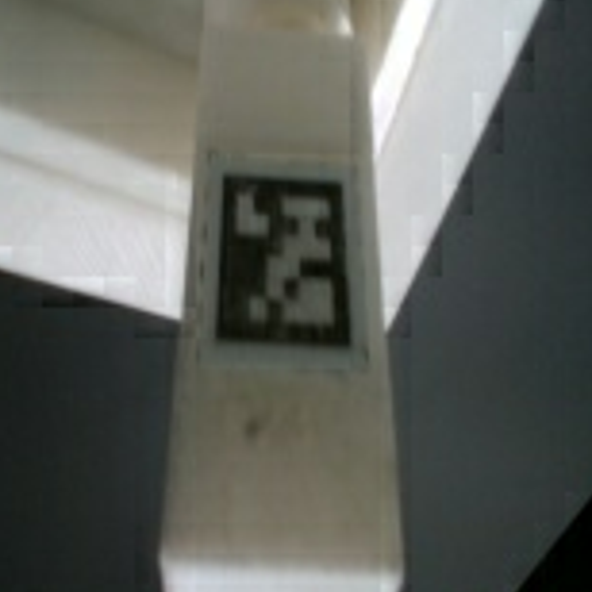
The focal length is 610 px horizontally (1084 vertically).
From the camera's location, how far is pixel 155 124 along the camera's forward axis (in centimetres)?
14.1

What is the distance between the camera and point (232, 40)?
0.109 metres

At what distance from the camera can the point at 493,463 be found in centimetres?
25.3

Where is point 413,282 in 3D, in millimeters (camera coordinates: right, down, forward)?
(38, -2, 201)

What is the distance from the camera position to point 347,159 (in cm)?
10.2

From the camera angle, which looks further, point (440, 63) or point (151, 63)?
point (151, 63)

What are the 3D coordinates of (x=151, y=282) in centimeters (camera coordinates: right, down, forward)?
(-3.5, -0.2, 14.6)

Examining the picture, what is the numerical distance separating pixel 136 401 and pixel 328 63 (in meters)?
0.128

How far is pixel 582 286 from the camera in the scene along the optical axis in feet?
0.690

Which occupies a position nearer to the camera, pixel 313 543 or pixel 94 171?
pixel 313 543

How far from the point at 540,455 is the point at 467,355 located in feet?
0.187

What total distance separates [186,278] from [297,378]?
19mm

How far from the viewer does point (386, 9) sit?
0.128 meters

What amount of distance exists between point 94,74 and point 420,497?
0.570 feet

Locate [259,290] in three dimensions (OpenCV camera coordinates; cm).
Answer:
(-0.5, 0.0, 9.1)

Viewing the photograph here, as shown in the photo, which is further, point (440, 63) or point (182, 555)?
point (440, 63)

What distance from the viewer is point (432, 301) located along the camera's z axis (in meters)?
0.206

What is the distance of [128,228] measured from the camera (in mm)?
137

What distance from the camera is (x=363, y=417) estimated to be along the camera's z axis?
3.35 inches

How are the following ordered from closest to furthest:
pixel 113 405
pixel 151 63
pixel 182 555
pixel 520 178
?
pixel 182 555 < pixel 151 63 < pixel 520 178 < pixel 113 405

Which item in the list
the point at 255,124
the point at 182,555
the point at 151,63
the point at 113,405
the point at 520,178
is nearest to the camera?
the point at 182,555

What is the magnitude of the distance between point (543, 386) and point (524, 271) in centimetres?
4.1

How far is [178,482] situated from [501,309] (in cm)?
15.8
